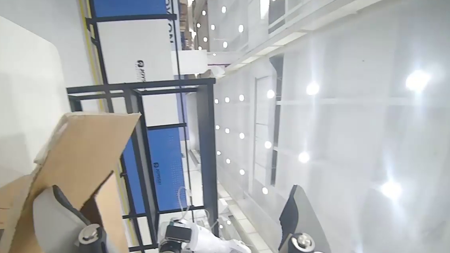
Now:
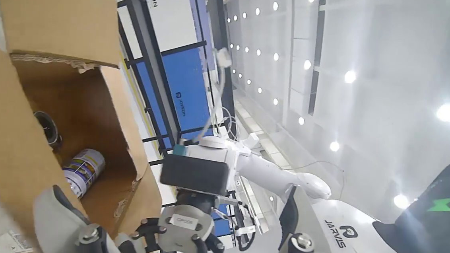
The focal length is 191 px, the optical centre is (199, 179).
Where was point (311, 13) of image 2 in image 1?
[270, 106]
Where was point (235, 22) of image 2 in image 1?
hidden
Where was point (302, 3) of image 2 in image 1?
[263, 98]
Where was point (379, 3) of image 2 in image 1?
[324, 102]
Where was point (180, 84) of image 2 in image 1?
[159, 155]
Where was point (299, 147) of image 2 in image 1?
[265, 215]
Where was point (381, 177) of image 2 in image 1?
[341, 247]
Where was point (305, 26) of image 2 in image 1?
[265, 115]
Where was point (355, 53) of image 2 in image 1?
[307, 139]
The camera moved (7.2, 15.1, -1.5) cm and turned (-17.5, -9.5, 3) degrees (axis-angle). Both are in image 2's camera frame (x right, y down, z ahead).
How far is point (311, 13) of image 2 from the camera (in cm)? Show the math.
In image 1: (270, 106)
Lens distortion: too large to triangulate
Estimated depth: about 386.2 cm
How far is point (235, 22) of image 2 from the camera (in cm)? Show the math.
In image 1: hidden, so can't triangulate
Estimated depth: about 556.2 cm
